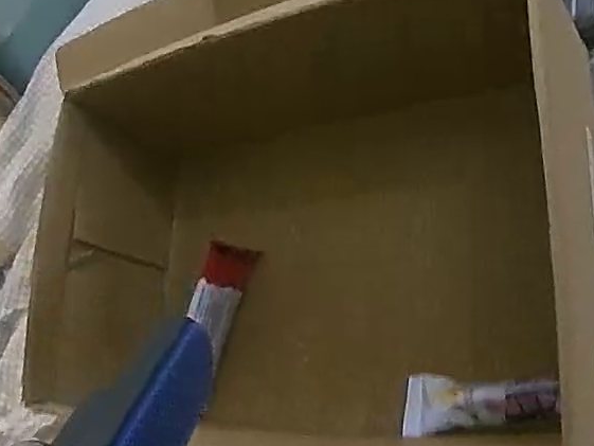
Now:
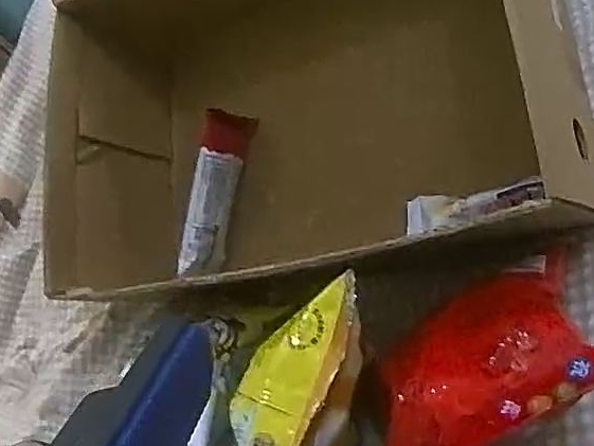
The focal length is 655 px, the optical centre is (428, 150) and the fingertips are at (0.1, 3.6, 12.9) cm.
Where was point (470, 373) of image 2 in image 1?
out of view
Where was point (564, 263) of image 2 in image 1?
out of view
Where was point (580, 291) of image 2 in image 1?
out of view
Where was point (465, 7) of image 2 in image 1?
[497, 177]
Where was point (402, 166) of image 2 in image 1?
[409, 338]
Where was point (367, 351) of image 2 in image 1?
out of view
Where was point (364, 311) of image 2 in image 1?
out of view
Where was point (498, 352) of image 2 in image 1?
out of view
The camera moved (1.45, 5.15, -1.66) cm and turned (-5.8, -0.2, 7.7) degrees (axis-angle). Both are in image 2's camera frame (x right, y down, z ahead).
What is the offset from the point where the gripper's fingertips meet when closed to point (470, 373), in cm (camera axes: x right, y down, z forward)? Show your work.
Match in image 1: out of view, so can't triangulate
Depth by eye ~ 20.1 cm
Right of the camera ~ 1.4 cm
Down from the camera ~ 7.1 cm
Offset = (right, down, depth) - fingertips = (1.4, 7.1, 20.1) - (0.1, 3.6, 12.9) = (1.3, 3.5, 7.2) cm
Would closing now pinch that exact spot? no
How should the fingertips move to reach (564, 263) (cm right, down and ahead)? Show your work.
Match in image 1: out of view, so can't triangulate
Depth by eye ~ 26.7 cm
Right of the camera ~ 5.7 cm
Down from the camera ~ 4.7 cm
Offset = (right, down, depth) - fingertips = (5.7, 4.7, 26.7) - (0.1, 3.6, 12.9) = (5.6, 1.1, 13.8) cm
Would closing now pinch that exact spot? no
